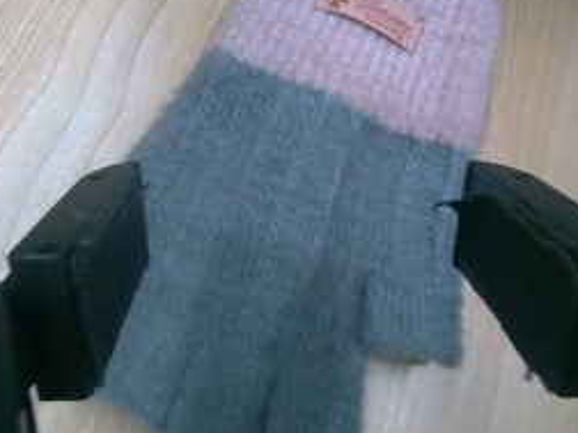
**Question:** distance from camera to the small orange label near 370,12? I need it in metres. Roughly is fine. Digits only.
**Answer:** 0.14

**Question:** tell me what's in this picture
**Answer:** a knitted fingerless glove, grey-blue with a pink cuff and a small label, lies on a light wooden surface between two black gripper jaws.

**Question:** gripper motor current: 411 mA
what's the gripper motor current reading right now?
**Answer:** the gripper motor current is 411 mA.

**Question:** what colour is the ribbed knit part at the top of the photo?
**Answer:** pale pink

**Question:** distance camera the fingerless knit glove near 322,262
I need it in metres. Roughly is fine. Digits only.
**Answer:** 0.14

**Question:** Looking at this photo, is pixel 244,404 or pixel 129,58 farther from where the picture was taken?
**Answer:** pixel 129,58

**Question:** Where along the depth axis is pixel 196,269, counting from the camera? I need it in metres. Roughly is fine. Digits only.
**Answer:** 0.14

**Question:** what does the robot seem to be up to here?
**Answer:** it looks like it's getting ready to pick up a knitted glove.

